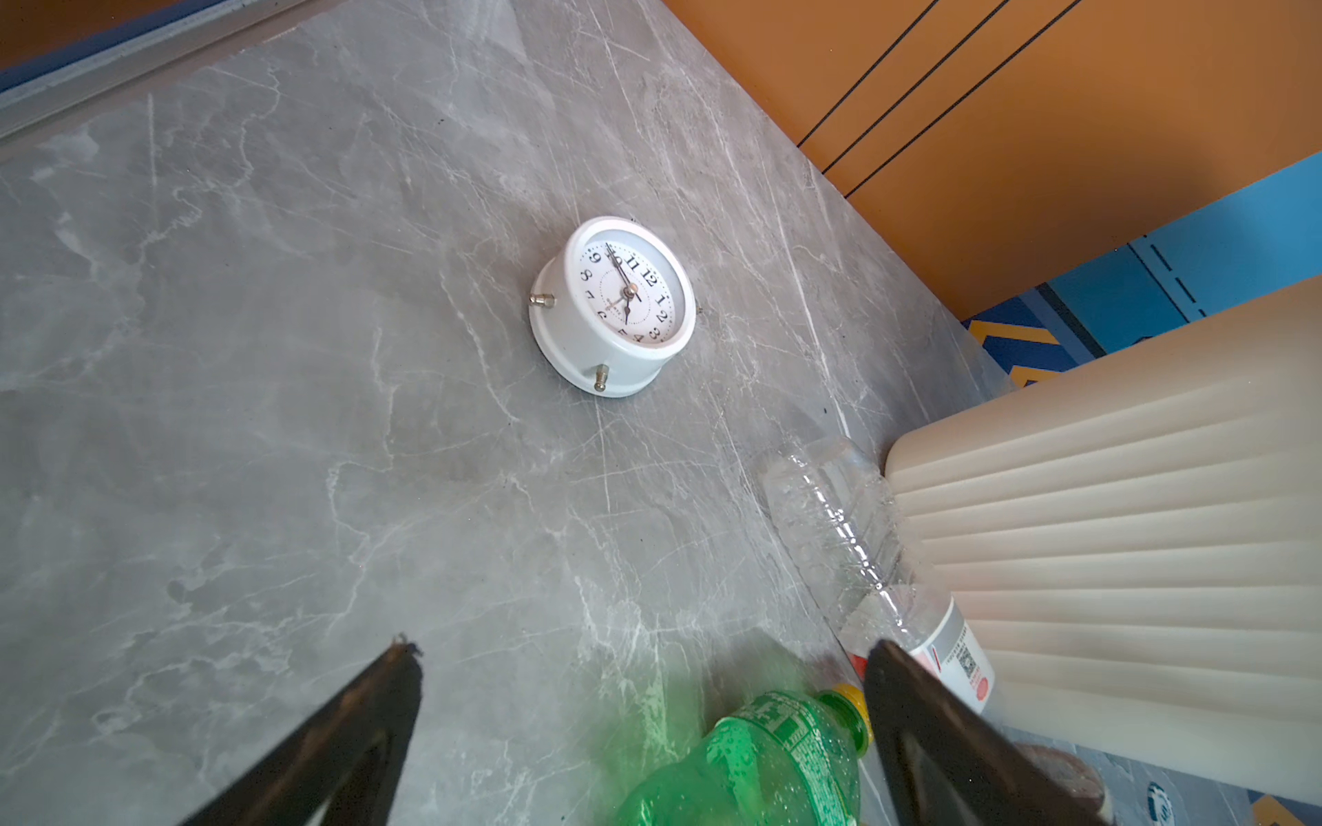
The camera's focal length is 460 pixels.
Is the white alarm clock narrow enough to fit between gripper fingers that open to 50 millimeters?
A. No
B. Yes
A. No
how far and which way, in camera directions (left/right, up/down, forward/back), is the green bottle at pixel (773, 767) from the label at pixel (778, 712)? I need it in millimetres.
left by 9 millimeters; down by 7 millimeters; back by 23 millimeters
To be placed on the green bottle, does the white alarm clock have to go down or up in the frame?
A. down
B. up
A. down
